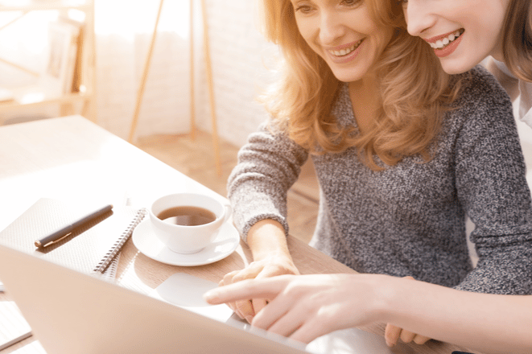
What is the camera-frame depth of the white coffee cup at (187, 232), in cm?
71.3
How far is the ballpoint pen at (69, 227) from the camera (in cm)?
71.0
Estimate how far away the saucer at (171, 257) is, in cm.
72.3
